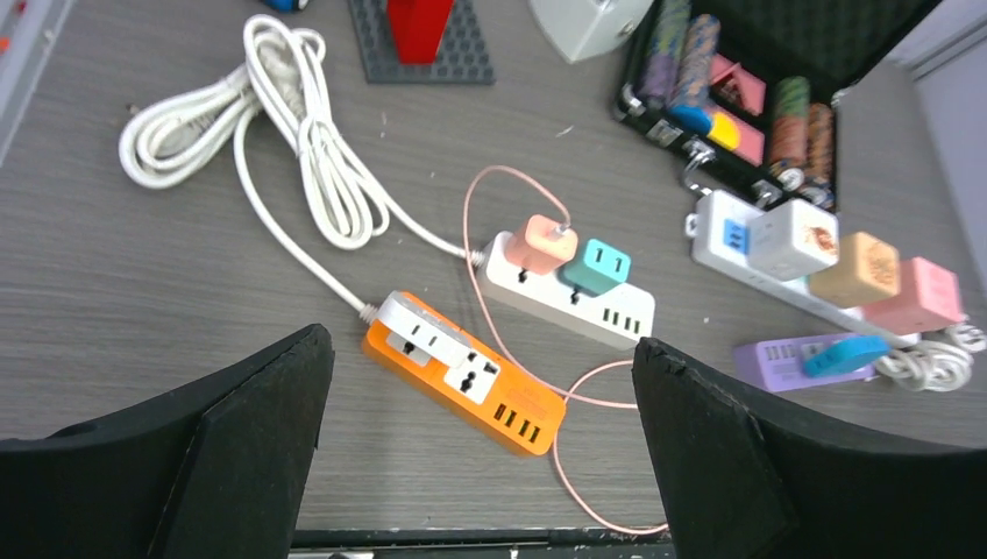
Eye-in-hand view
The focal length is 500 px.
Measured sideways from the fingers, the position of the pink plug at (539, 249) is 3.8 centimetres right.
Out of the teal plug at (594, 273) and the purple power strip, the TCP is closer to the teal plug.
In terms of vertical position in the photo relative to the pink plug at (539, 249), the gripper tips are further down.
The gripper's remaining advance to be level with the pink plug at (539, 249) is 18.0 centimetres.
